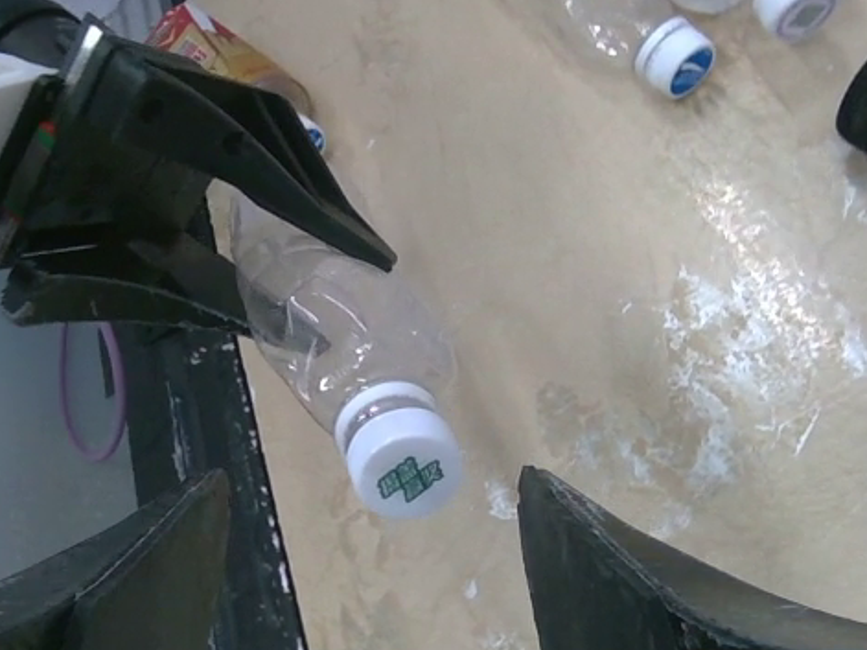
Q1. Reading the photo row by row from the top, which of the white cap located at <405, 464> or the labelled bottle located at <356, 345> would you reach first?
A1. the labelled bottle

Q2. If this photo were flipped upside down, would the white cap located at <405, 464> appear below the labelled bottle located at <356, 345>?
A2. no

